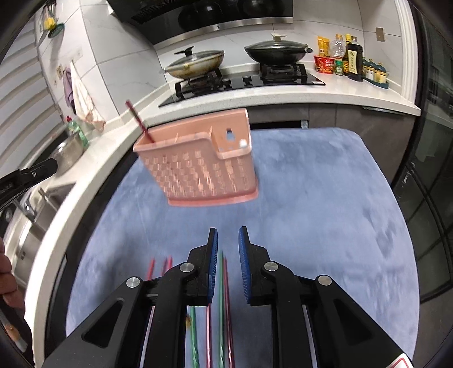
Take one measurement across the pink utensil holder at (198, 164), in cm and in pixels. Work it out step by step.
Physical size ≈ 16.0 cm
Edge pixels: (188, 118), (203, 205)
Apparent size = √((203 − 188)² + (205 − 118)²) = 88 px
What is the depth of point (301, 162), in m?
0.351
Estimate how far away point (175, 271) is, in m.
0.072
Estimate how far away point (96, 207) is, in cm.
43.2
